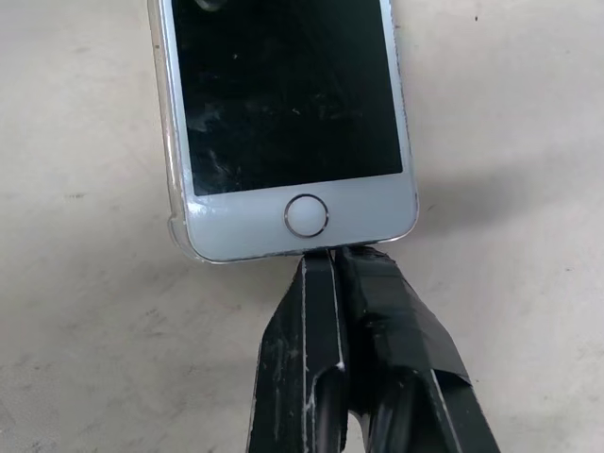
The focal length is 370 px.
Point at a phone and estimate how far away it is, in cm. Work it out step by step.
Position in the image: (284, 123)
Edges: (164, 133), (403, 110)
Size in the image = √((403 − 164)² + (133 − 110)²) = 240 px
True size ≈ 5.6 cm
Depth = focal length × true size / size in the image = 370 × 5.6 / 240 = 8.6 cm
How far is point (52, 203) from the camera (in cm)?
9.2
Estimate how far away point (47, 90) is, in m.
0.091
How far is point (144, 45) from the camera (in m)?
0.094
